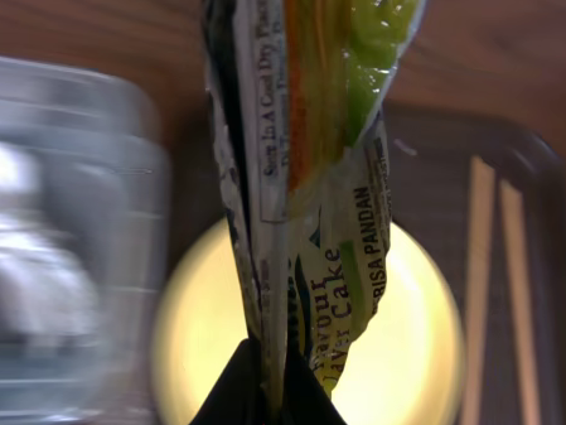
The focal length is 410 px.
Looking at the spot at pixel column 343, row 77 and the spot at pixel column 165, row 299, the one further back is the spot at pixel column 165, row 299.
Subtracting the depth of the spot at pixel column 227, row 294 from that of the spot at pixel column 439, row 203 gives 2.2 inches.
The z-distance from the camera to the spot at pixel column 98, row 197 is 9.4 inches.
